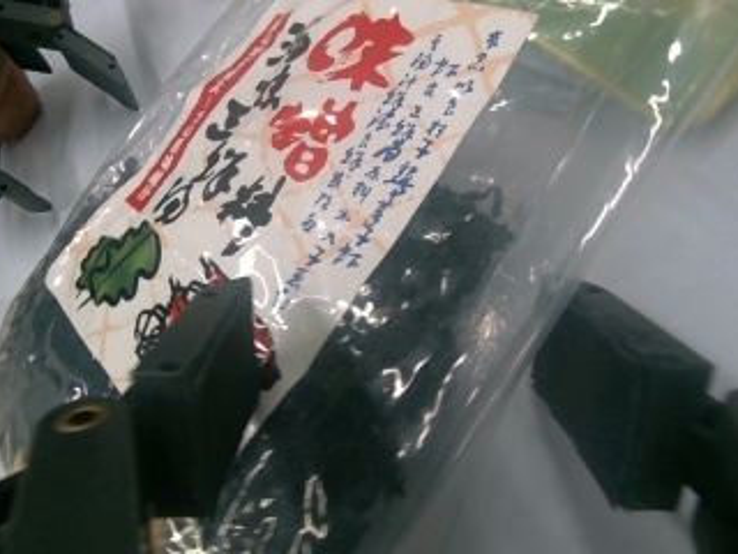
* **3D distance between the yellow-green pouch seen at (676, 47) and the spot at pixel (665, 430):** 88 mm
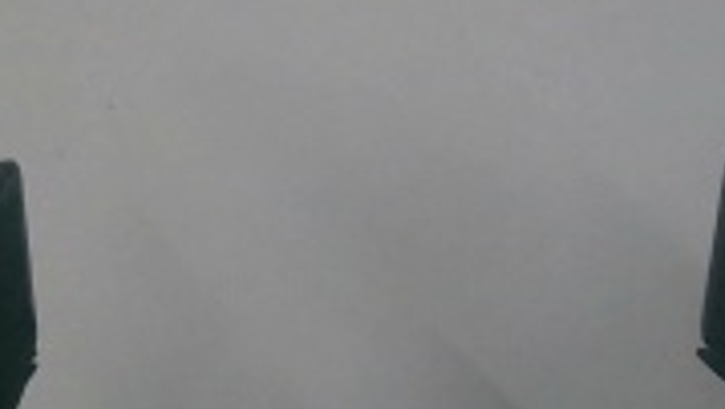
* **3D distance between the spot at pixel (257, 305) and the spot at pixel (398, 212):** 29 mm
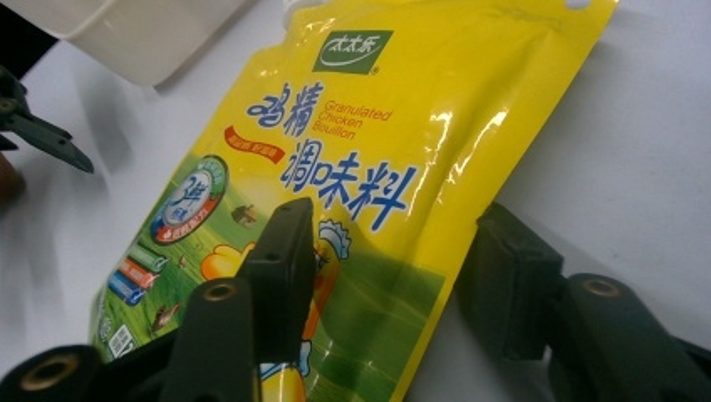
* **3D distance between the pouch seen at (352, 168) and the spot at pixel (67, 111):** 300 mm
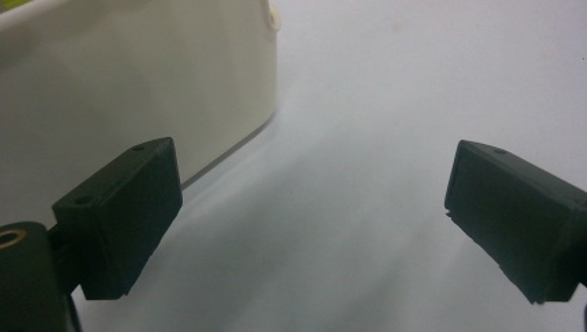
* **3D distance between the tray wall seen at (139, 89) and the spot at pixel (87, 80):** 15 mm
